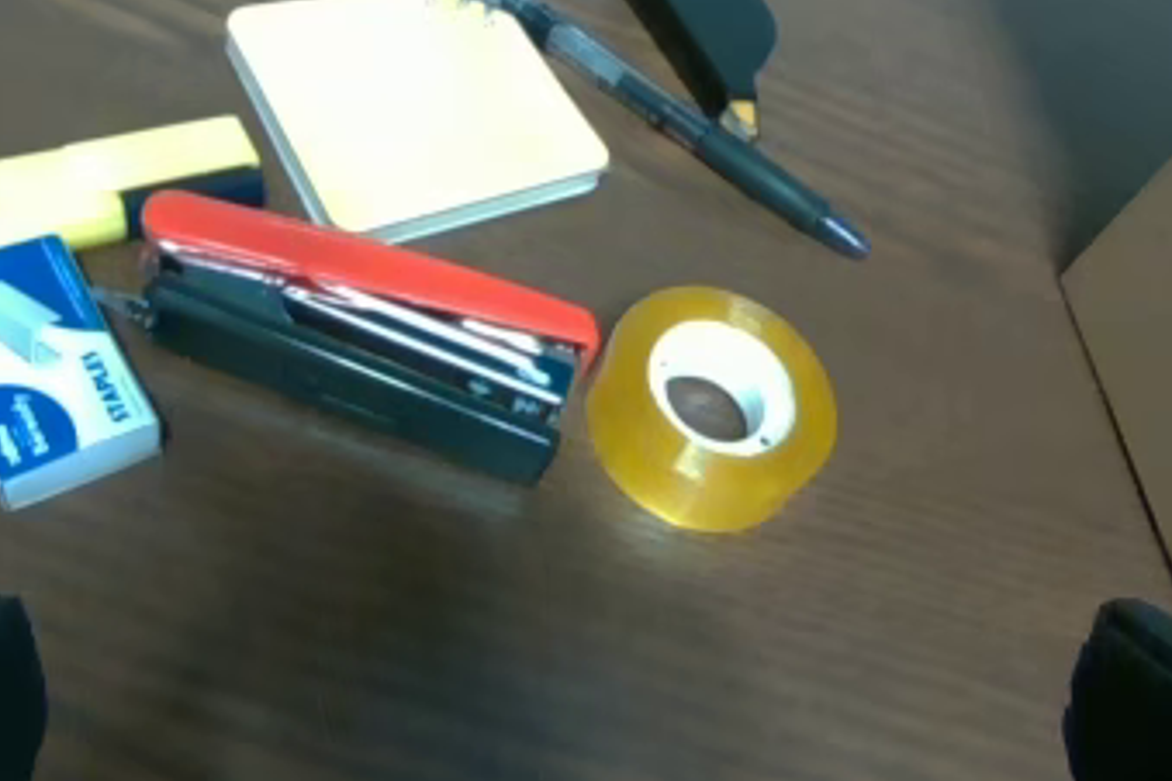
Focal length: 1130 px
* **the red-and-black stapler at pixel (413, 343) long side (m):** 0.095
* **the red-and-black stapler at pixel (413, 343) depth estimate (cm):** 24.3
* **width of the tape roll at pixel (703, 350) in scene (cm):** 5.3
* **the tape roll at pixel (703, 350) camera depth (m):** 0.265
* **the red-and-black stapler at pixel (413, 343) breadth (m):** 0.038
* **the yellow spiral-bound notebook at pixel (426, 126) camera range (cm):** 29.4
